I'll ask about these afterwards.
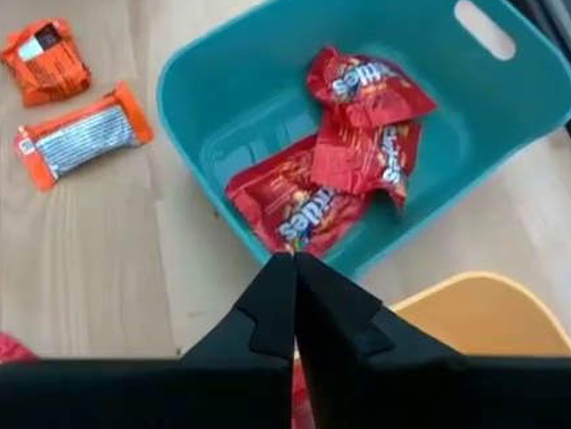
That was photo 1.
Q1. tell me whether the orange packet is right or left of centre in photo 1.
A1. left

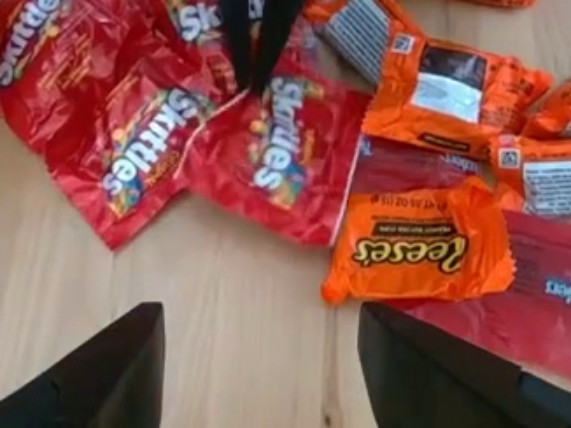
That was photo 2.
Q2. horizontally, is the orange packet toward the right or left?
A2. right

